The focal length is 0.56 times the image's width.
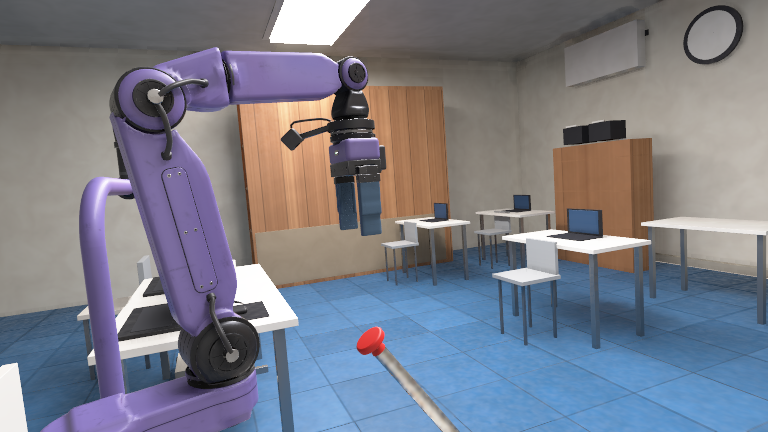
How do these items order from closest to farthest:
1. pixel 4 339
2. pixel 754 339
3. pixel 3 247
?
pixel 754 339 < pixel 4 339 < pixel 3 247

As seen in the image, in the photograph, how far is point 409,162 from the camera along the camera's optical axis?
6.264 m

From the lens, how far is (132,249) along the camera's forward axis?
5751 mm

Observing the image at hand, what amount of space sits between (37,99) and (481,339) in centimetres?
578.1

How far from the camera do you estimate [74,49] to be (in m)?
5.408

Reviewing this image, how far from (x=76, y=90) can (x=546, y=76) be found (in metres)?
6.734

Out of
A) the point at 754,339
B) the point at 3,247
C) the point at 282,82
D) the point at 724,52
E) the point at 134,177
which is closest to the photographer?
the point at 134,177

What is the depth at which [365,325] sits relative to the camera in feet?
13.063

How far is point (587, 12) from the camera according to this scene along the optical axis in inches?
218.16

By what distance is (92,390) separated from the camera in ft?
9.992

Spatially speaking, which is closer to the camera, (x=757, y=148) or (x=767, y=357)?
(x=767, y=357)

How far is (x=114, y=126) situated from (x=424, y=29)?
19.044 feet

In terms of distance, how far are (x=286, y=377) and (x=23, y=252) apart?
514.2 centimetres

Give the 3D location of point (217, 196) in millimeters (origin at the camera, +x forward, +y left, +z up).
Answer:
(6104, 2311, 271)

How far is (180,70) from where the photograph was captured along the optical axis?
1.600 feet

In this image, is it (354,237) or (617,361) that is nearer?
(617,361)

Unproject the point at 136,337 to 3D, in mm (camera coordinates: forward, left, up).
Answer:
(1837, 1034, -507)

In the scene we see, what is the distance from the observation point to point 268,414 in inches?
100.29

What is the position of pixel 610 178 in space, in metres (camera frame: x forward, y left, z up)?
(5.274, -2.716, 0.450)

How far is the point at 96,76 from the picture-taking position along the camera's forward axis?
550.7cm

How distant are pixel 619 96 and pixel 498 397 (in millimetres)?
5046

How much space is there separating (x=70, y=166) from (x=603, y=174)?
6.565 m

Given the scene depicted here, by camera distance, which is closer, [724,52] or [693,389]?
[693,389]
